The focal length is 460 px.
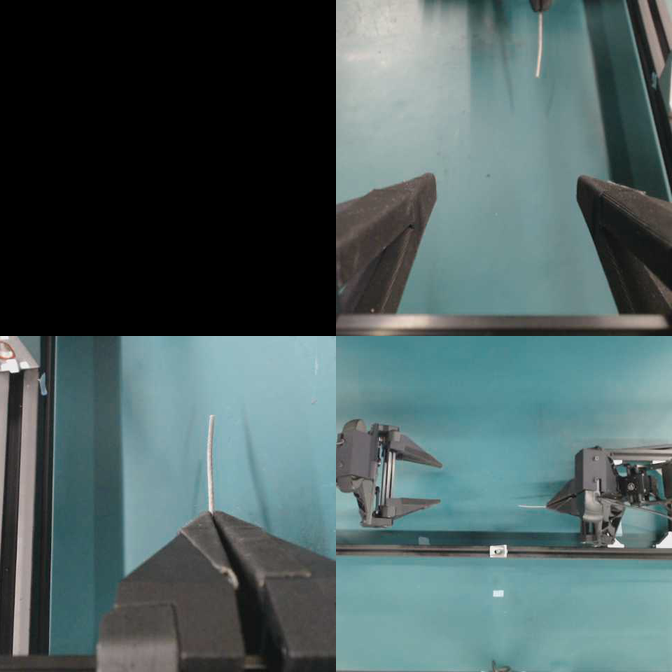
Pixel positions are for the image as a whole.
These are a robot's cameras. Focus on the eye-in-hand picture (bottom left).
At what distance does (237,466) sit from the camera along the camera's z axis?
21.0 centimetres

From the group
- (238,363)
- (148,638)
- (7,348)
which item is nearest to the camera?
(148,638)

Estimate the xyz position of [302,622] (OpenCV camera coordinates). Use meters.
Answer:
(0.022, 0.020, 0.075)

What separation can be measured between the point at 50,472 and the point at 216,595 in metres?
0.131

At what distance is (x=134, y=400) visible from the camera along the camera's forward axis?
8.83 inches

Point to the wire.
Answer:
[210,462]

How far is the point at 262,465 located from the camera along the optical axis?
0.684 ft

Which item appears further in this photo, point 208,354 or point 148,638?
point 208,354

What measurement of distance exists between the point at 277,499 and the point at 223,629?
0.454 feet

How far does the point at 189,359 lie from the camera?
22.7 centimetres

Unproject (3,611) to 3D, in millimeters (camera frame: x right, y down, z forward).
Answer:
(-61, 40, 167)

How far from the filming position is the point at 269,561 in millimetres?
95

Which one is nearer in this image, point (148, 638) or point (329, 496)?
point (148, 638)

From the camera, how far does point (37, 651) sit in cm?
16.7

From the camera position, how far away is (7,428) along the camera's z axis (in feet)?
0.610

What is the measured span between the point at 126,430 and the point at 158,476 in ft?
0.095

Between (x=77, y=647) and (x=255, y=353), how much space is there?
0.529ft

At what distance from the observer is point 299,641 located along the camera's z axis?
7.2 centimetres
